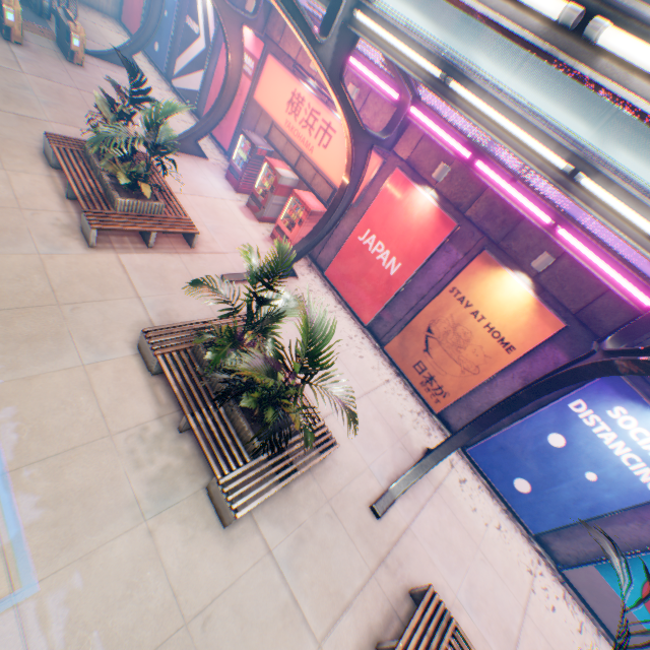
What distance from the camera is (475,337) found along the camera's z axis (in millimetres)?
8945

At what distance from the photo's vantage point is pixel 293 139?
11.9 metres

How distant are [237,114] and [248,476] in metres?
14.5

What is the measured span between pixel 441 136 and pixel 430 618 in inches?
404

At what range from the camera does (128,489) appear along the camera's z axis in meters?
5.15

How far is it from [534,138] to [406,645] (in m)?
7.79

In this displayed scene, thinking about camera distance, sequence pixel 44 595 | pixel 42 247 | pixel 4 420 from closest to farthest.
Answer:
1. pixel 44 595
2. pixel 4 420
3. pixel 42 247

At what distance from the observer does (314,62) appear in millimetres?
5988

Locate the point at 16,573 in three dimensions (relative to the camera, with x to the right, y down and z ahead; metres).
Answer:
(-3.82, 3.08, 4.03)

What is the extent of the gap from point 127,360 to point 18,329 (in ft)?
5.89

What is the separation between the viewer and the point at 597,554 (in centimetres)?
803

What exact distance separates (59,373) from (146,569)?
355cm

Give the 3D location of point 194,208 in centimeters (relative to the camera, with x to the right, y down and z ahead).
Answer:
(-445, -396, 1107)

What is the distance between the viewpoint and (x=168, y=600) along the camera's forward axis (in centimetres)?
456

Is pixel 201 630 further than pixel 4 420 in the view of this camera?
No

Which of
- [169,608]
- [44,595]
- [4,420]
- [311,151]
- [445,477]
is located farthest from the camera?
[311,151]

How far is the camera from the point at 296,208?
11555 mm

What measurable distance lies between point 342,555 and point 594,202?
6.95 m

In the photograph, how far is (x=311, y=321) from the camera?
481 centimetres

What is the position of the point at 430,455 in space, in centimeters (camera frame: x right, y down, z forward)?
(258, 321, 798)

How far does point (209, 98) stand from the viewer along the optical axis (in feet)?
49.0

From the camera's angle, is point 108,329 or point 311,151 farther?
point 311,151
